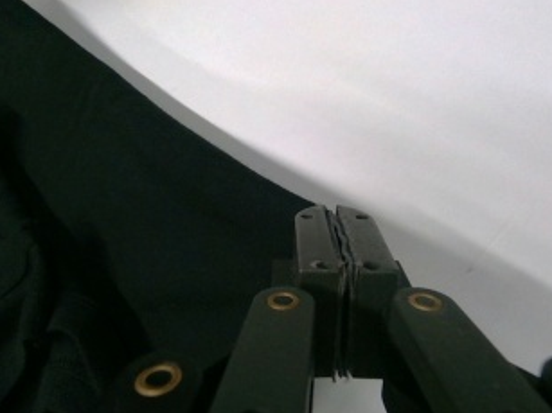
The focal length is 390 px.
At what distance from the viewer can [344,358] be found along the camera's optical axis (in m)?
0.081

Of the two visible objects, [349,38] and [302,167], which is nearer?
[302,167]

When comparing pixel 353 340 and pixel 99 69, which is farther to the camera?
pixel 99 69

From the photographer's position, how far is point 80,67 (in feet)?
0.883

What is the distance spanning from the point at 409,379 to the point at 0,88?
1.132 feet

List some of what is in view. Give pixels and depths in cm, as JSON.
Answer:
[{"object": "cloth", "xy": [117, 200], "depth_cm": 21.8}]

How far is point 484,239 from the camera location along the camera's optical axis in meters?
0.143

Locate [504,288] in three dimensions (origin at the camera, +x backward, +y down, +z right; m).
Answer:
(-0.135, 0.029, 0.081)

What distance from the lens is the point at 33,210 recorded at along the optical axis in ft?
0.790

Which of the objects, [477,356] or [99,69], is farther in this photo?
[99,69]

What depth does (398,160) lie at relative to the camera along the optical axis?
16.8 centimetres

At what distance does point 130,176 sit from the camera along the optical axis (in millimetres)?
220

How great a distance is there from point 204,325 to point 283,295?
11.4 cm

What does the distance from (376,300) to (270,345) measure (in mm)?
27

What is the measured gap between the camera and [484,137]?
6.24 inches

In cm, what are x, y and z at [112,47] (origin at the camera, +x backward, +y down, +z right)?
(-27.7, -11.2, -11.4)

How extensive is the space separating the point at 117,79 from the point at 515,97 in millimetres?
224

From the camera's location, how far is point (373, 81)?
188 millimetres
